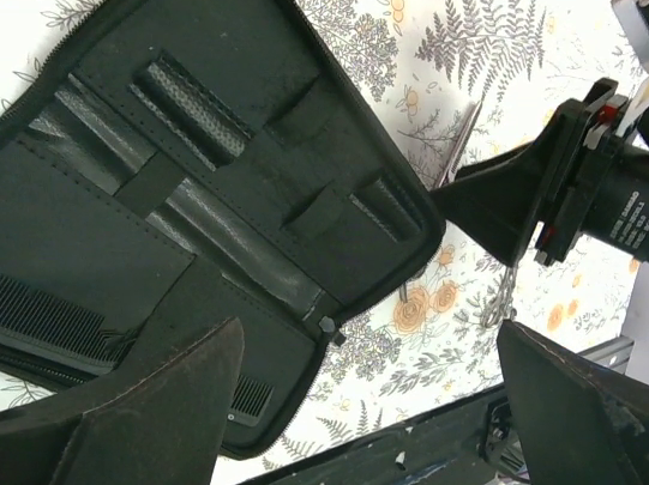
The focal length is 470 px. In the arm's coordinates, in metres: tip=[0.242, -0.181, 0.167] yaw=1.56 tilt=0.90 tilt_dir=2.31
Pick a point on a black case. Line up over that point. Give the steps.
Black case: at (200, 173)
Spot straight below the gripper: (192, 247)
Offset right in the picture ~ 0.006 m
Offset up in the picture ~ 0.038 m
Picture right, in the arm's axes = (cos(yaw), sin(yaw)) = (cos(1.56), sin(1.56)) = (0.011, 1.000)
Picture up, in the arm's axes = (-sin(yaw), cos(yaw)) = (-1.000, 0.011)
Move = offset right * picture right + offset up * picture up = 0.006 * (0.011, 1.000) + 0.038 * (-1.000, 0.011) = (-0.038, 0.006) m
New position = tip + move = (0.242, -0.181) + (-0.038, 0.006) = (0.204, -0.175) m
Length of the move = sqrt((-0.038)**2 + 0.006**2) = 0.038 m
Lined up to begin with (within 0.02 m)? 0.038 >= 0.02, so no
